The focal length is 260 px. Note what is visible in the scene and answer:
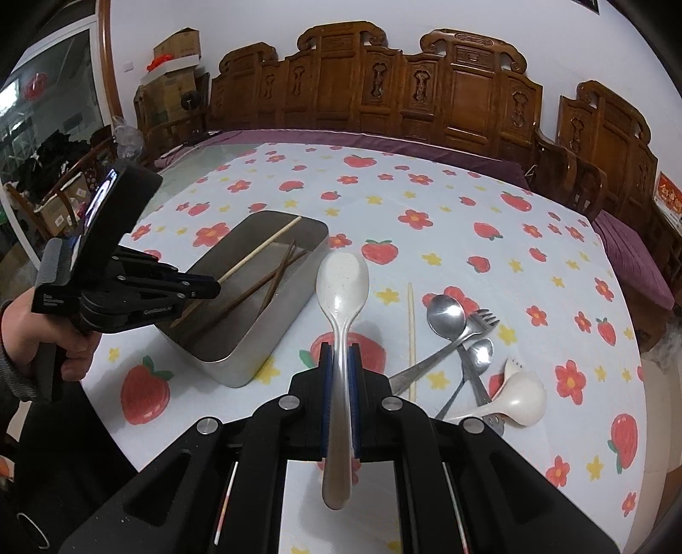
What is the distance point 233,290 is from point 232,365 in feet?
0.44

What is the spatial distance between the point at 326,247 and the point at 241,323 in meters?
0.13

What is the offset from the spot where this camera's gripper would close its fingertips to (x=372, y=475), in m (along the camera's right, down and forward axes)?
(0.026, 0.114, 0.041)

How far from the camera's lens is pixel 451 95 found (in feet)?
2.96

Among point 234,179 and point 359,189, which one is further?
point 234,179

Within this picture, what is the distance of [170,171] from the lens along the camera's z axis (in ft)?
2.33

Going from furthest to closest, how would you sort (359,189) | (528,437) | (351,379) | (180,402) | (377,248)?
(359,189) > (377,248) > (180,402) > (528,437) > (351,379)

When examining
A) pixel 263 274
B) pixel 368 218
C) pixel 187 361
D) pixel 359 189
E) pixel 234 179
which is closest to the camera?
pixel 187 361

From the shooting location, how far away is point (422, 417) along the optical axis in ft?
0.23

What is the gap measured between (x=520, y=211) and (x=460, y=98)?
87.5 cm

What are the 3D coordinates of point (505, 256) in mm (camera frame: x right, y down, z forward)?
(252, -47, 340)

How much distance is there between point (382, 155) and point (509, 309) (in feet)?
1.68

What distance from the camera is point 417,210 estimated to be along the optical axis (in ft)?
1.39

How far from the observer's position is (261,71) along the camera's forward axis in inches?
46.94

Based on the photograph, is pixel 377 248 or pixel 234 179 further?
pixel 234 179

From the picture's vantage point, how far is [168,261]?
360 mm

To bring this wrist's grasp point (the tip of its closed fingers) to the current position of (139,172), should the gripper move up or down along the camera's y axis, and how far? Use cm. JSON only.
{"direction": "up", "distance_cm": 10.3}

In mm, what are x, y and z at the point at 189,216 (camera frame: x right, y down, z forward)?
(-300, -142, 453)

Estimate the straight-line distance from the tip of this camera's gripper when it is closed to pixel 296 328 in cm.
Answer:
15.0

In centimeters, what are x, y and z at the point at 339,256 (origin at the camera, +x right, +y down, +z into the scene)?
(0.0, -1.9, 15.6)

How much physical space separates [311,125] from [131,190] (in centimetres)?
145.2

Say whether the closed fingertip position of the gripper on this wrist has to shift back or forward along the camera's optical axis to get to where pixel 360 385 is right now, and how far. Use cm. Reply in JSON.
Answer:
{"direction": "back", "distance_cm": 3.9}

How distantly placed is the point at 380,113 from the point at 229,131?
3.627 feet

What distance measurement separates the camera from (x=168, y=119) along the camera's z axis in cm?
127.3

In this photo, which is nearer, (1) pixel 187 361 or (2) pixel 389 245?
(1) pixel 187 361

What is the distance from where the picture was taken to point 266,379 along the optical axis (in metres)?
0.23

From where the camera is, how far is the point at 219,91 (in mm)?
1365
